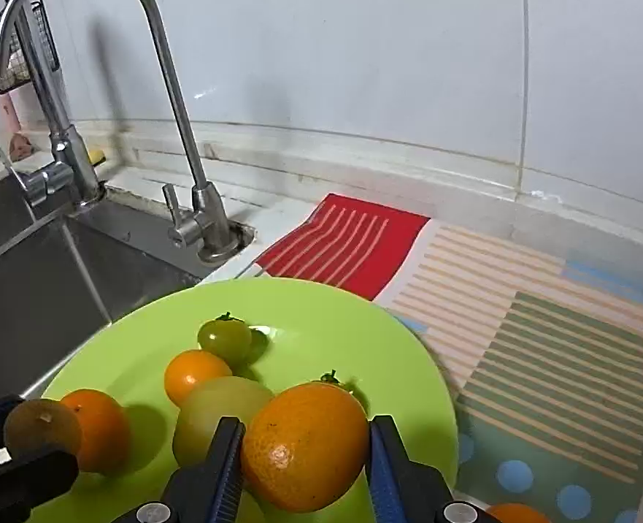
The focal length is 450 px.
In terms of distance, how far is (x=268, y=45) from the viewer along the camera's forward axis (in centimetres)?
34.7

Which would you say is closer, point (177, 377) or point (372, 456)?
point (372, 456)

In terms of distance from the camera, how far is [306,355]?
237mm

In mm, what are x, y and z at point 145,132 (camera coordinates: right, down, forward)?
(-222, -169, 529)

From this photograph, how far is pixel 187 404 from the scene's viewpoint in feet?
0.557

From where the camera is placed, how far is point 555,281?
25.6 cm

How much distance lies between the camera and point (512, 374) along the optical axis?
21.5 cm

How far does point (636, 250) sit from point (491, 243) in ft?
0.326

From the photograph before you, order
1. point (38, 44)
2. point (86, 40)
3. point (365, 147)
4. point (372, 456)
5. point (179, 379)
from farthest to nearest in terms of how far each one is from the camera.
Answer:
point (86, 40)
point (38, 44)
point (365, 147)
point (179, 379)
point (372, 456)

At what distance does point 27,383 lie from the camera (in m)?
0.518

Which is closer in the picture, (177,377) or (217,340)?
(177,377)

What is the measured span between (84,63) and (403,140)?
1.615 feet

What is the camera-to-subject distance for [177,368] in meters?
0.204

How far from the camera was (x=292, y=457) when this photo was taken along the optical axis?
98 mm

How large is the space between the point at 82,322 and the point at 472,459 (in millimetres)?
574

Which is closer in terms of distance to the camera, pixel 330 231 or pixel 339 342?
pixel 339 342

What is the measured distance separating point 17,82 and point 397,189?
2.008ft

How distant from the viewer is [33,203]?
0.459 metres

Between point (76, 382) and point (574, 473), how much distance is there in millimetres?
266

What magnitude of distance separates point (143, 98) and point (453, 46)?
0.392 meters

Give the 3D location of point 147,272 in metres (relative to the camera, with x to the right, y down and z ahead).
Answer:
(-0.156, 0.007, 0.382)

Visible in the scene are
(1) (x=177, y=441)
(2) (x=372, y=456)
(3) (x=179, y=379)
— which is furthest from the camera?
(3) (x=179, y=379)

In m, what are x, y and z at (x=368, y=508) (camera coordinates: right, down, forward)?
(0.019, 0.097, 0.158)
